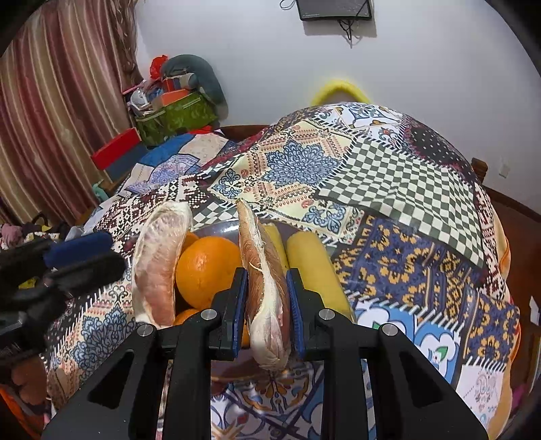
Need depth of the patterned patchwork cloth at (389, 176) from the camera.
12 in

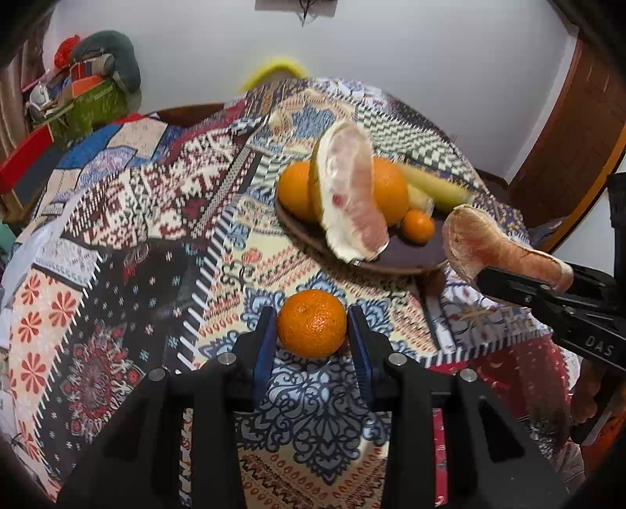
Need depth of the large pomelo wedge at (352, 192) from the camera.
7 in

